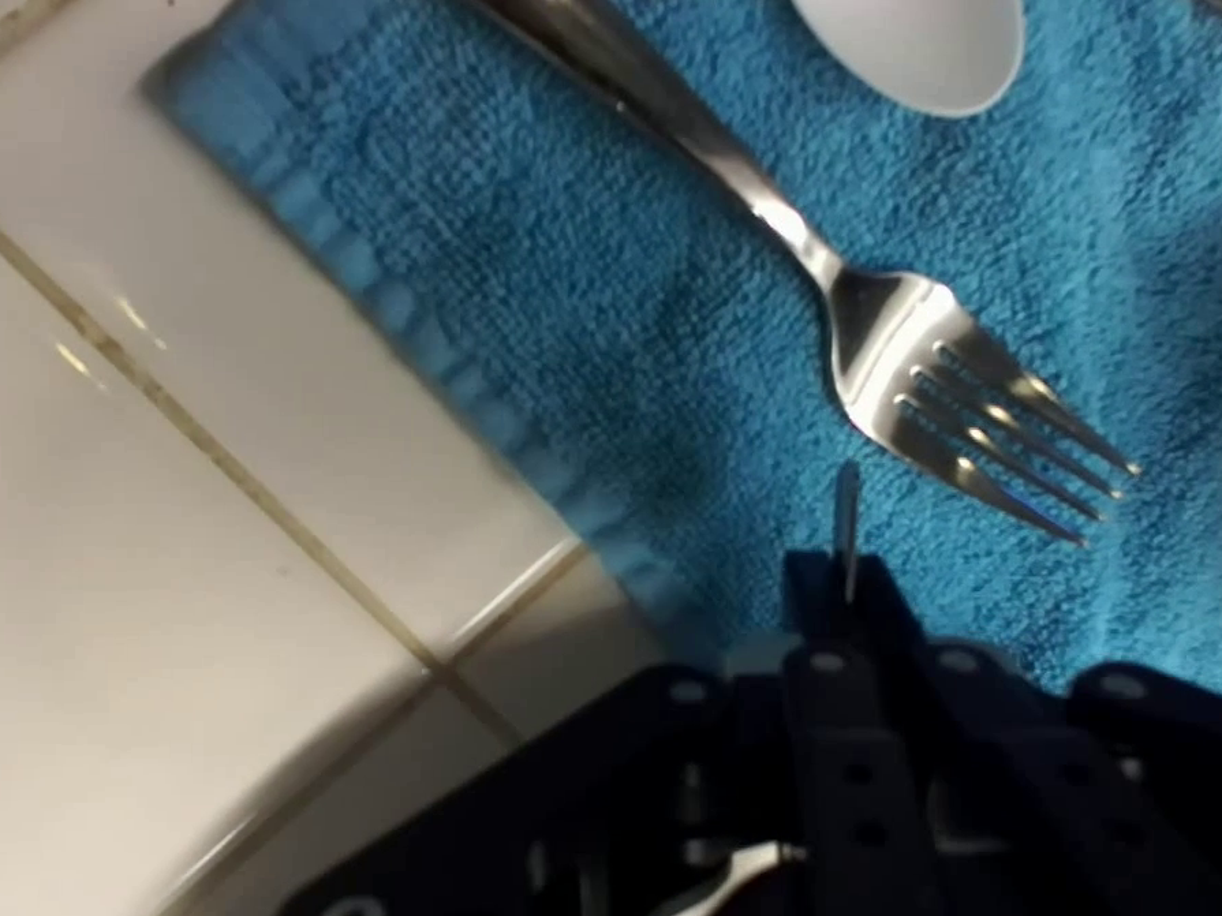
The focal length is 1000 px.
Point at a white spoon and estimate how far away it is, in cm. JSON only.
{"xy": [933, 49], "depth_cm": 16.8}
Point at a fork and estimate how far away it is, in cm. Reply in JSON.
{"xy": [940, 393], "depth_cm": 18.6}
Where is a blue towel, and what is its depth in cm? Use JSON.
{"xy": [1206, 161], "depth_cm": 19.6}
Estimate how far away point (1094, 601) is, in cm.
21.1
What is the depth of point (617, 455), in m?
0.171
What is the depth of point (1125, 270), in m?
0.199
